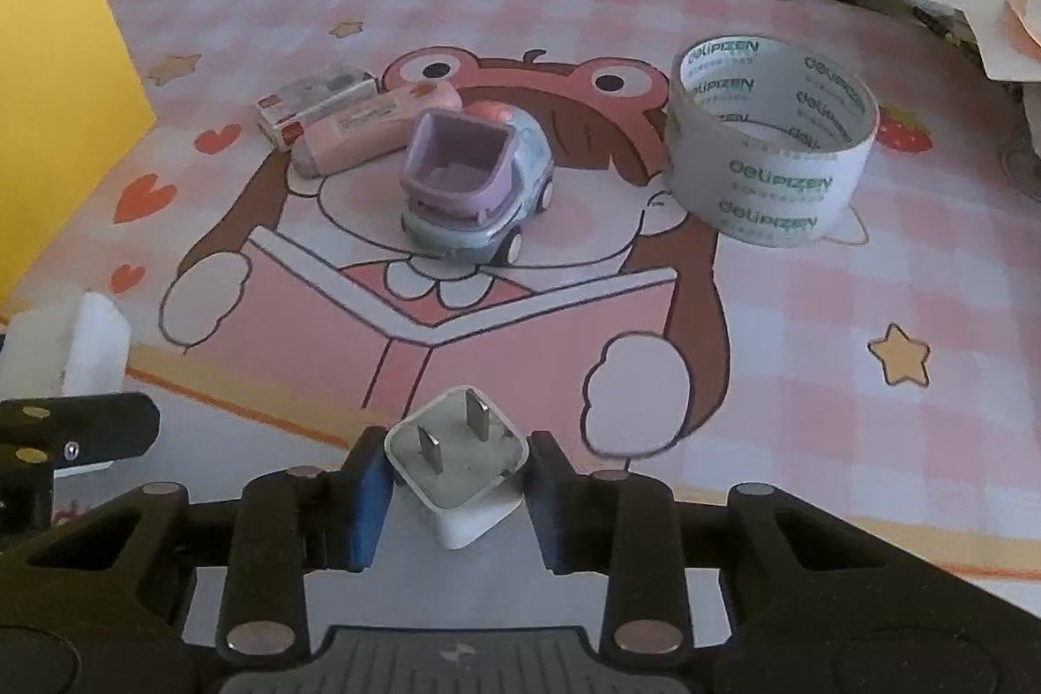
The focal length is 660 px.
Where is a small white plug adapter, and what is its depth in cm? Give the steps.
Location: (459, 471)
Edges: (427, 403), (502, 519)
Size in the image = √((502 − 427)² + (519 − 403)²) = 138 px
Real size ≈ 2.9 cm
Depth = focal length × real size ÷ size in the image = 660 × 2.9 ÷ 138 = 13.9 cm
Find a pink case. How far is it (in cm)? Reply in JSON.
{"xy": [370, 126], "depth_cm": 26.7}
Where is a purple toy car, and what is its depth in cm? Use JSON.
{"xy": [472, 188], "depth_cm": 21.2}
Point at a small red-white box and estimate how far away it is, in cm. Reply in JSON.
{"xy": [318, 104], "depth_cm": 28.6}
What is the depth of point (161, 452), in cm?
19.8
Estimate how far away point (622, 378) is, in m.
0.196
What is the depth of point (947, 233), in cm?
21.4
